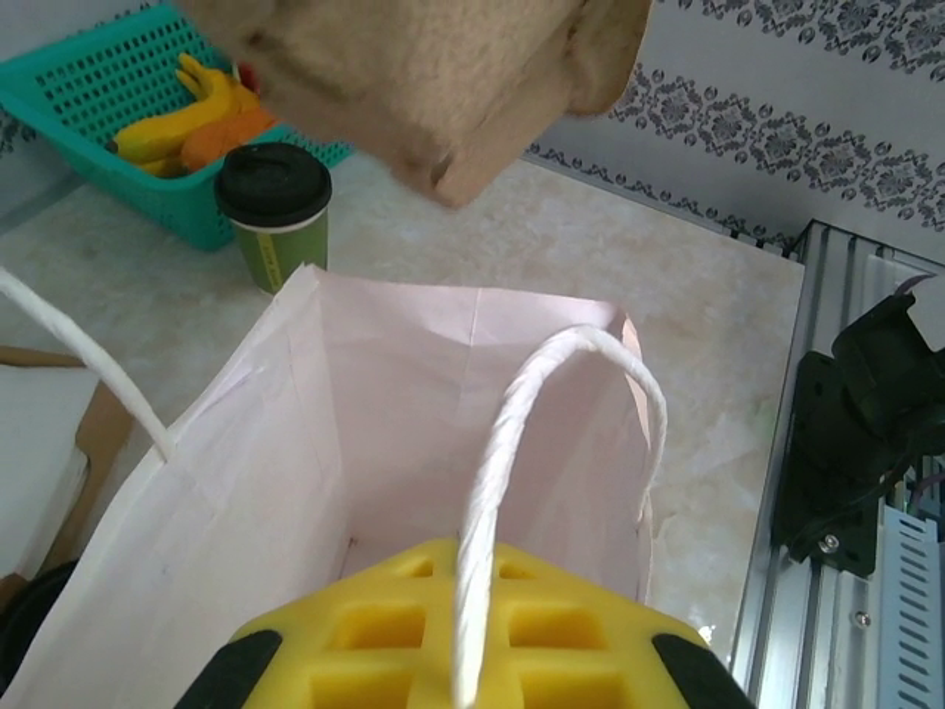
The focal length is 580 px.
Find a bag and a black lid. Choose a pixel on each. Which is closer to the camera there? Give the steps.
Bag: pixel (327, 454), depth ≈ 26.7 cm
Black lid: pixel (270, 183), depth ≈ 43.1 cm
Compare the depths: 26.7 < 43.1
Answer: bag
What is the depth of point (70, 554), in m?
0.38
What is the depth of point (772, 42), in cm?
56.0
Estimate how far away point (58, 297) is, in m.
0.50
